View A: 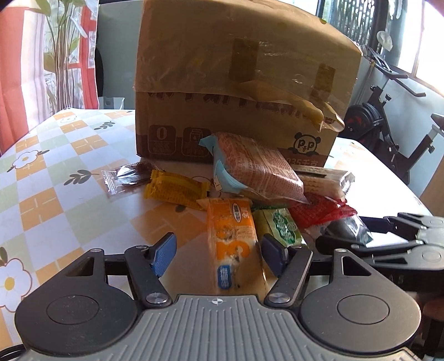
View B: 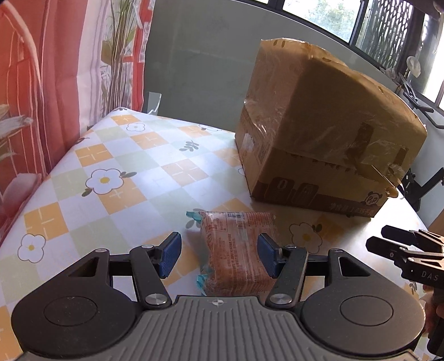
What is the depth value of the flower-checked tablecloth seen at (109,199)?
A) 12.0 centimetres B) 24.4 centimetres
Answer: B) 24.4 centimetres
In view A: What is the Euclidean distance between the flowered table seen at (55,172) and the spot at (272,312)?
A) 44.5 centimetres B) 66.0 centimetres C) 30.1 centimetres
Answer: C) 30.1 centimetres
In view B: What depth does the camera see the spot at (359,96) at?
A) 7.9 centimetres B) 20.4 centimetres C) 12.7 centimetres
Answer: B) 20.4 centimetres
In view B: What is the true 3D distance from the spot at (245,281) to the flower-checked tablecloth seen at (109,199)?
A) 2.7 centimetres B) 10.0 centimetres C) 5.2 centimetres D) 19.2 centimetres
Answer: D) 19.2 centimetres
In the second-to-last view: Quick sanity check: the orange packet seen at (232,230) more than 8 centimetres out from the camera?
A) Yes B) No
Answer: A) Yes
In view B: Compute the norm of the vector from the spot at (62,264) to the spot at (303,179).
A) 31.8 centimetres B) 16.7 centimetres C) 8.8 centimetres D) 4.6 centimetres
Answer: A) 31.8 centimetres
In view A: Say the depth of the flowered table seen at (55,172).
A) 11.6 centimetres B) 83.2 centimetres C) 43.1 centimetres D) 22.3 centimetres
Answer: D) 22.3 centimetres
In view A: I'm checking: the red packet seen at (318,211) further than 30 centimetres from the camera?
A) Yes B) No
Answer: B) No
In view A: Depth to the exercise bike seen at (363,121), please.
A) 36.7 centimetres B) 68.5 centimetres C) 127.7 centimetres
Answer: C) 127.7 centimetres
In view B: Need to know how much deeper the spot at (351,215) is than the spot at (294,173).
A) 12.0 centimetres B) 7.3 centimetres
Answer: B) 7.3 centimetres
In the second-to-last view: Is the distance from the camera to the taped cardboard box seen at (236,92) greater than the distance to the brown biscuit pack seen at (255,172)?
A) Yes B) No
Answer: A) Yes
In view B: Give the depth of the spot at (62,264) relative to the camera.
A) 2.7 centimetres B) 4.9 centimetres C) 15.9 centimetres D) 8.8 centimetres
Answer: C) 15.9 centimetres
